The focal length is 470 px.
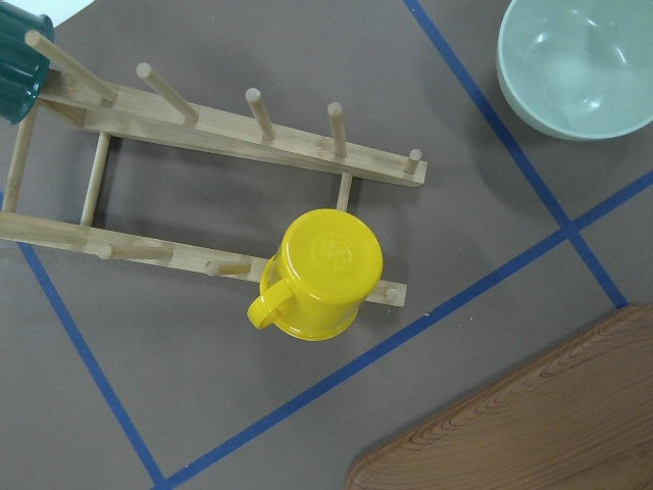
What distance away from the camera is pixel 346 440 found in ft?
1.277

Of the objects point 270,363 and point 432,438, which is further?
point 270,363

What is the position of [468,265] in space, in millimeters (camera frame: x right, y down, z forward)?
(118, 16, 393)

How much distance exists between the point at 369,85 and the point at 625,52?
7.95 inches

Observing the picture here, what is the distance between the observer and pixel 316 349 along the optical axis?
1.299 ft

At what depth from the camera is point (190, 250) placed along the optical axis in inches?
13.60

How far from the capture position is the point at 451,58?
404mm

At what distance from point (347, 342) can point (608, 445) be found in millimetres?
215

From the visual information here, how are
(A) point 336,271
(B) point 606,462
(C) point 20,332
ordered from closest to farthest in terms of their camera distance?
(A) point 336,271
(B) point 606,462
(C) point 20,332

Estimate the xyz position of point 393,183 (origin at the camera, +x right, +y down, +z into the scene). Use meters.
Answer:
(0.056, -0.053, 0.395)

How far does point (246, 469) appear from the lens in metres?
0.393

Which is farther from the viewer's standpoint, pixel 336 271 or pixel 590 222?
pixel 590 222

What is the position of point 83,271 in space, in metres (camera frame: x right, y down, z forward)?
(-0.212, 0.021, 0.412)

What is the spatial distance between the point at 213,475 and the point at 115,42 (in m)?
0.386

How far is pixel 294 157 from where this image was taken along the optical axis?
1.233ft

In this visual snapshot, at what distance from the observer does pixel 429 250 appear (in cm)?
39.6

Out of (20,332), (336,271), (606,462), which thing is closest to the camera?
(336,271)

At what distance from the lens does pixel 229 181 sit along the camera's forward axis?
409 millimetres

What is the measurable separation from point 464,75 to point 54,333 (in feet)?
1.368

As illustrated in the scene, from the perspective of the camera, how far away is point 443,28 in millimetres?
406

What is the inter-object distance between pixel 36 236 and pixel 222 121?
0.482 feet

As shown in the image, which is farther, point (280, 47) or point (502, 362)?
point (280, 47)

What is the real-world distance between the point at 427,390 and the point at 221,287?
0.627 feet
